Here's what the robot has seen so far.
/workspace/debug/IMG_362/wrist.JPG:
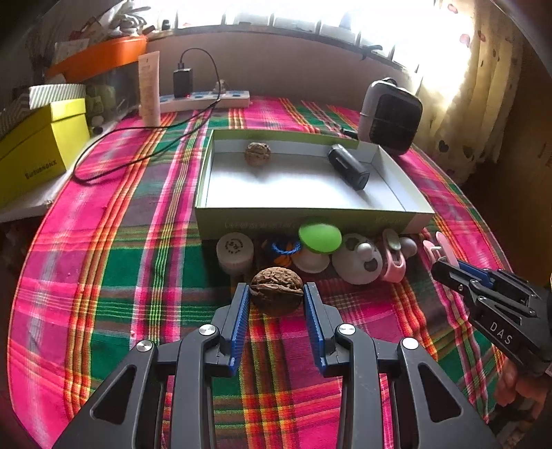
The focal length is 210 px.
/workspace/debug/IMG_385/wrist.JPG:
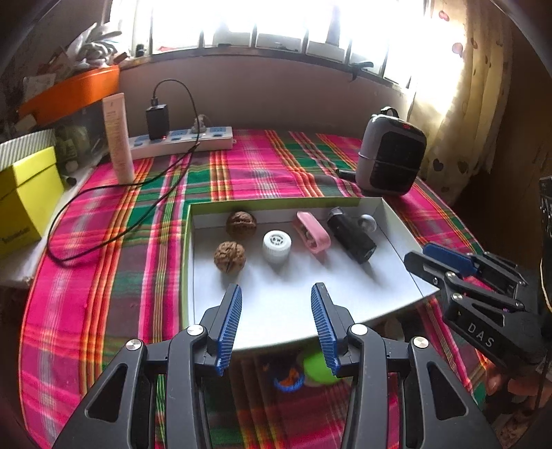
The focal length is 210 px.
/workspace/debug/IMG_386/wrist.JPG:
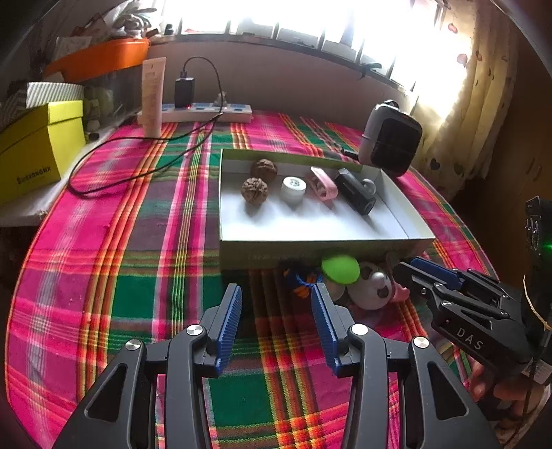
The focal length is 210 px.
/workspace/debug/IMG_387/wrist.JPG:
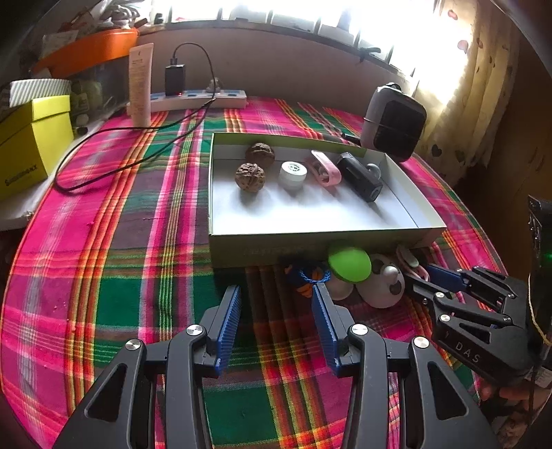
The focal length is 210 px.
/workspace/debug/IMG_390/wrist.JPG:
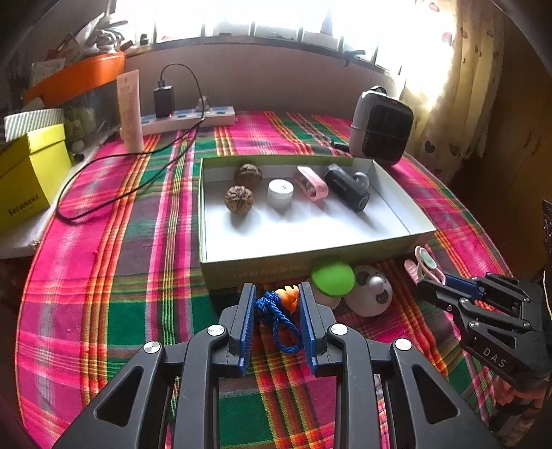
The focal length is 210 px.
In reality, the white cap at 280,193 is 2.7 cm wide.
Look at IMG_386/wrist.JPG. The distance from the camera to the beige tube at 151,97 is 24.7 cm.
